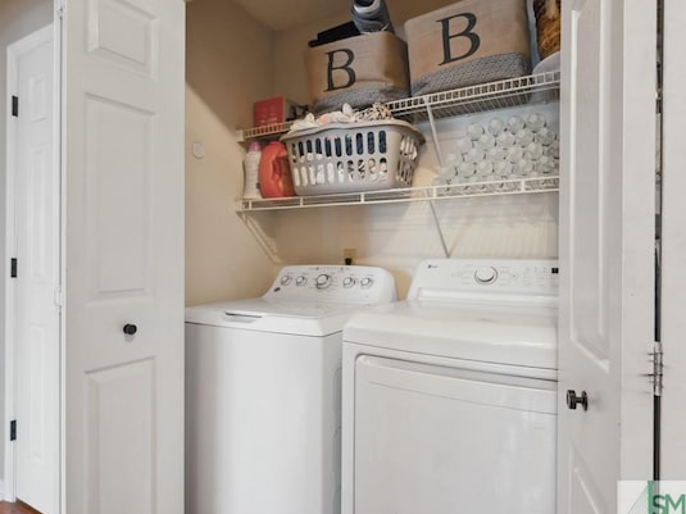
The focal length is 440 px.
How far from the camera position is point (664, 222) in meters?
0.62

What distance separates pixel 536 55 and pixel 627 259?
4.68 feet

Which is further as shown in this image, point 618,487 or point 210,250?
point 210,250

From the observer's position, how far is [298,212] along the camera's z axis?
246 centimetres

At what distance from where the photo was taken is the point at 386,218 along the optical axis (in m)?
2.21

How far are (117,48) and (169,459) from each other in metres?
1.40

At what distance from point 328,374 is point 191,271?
932 mm

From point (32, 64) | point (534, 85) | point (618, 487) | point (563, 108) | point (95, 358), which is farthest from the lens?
point (32, 64)

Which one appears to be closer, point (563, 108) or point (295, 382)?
point (563, 108)

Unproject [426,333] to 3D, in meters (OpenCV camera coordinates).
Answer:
(0.24, 0.22, 1.28)

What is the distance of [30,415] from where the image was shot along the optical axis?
1897mm

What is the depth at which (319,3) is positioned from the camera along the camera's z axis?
228 centimetres

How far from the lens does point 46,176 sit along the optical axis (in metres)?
1.83

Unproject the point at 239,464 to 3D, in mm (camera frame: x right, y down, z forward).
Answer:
(-386, 773, 1622)

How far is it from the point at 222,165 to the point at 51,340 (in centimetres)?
108

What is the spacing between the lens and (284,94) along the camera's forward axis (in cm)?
256

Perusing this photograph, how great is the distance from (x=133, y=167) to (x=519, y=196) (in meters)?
1.51

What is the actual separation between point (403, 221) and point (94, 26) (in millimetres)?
1439

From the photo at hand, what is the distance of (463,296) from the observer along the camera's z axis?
5.72 ft

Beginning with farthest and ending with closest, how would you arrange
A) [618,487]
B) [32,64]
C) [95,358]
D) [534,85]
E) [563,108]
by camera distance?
[32,64]
[534,85]
[95,358]
[563,108]
[618,487]

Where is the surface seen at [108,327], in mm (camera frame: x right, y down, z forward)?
(-733, 221, 1364)

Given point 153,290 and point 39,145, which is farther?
point 39,145

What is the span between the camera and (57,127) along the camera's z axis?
1262mm
